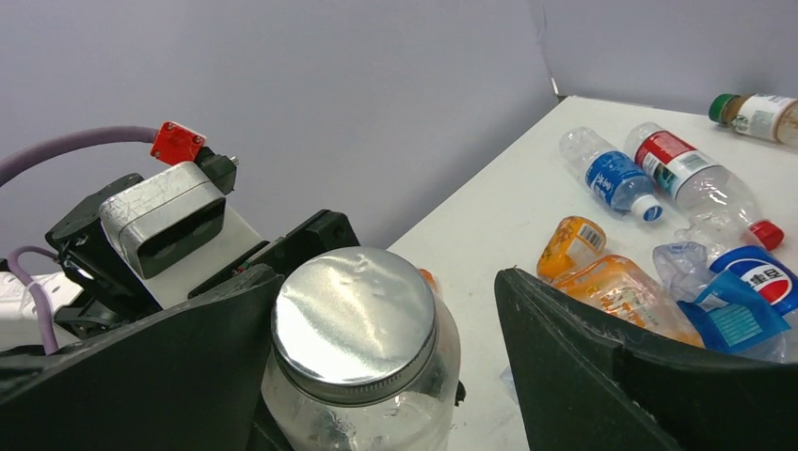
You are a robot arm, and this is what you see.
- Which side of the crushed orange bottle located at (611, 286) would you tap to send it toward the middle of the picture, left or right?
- Right
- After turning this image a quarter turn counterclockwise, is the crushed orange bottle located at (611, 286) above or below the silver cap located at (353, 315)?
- Above
